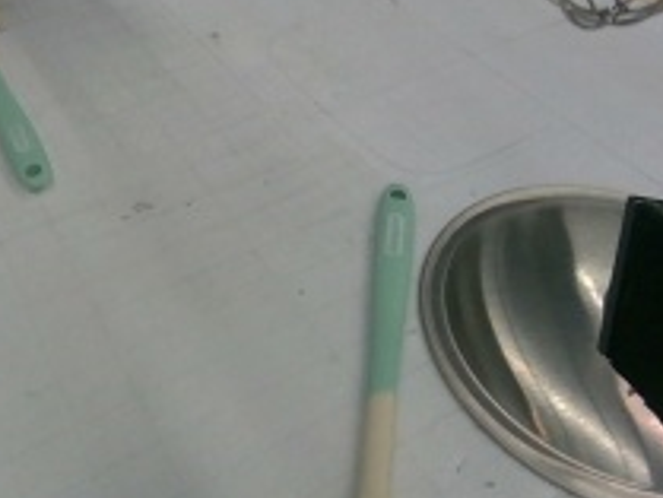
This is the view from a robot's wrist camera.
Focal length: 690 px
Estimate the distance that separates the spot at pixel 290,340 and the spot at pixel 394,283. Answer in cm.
A straight line from the spot at pixel 290,340 to the spot at pixel 394,283 would be 4.8 cm long.
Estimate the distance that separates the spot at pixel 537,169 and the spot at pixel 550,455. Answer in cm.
A straight line from the spot at pixel 537,169 to the spot at pixel 550,455 would be 14.4 cm long.
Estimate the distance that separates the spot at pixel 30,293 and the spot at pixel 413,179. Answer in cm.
A straight line from the spot at pixel 30,293 to the spot at pixel 413,179 would be 17.9 cm long.
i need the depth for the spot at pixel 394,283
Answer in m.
In camera coordinates, the spot at pixel 394,283 has a depth of 0.283 m.
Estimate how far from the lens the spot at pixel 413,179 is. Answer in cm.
From the lens, the spot at pixel 413,179 is about 33.1 cm away.
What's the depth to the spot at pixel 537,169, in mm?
The camera is separated from the spot at pixel 537,169 by 342 mm.
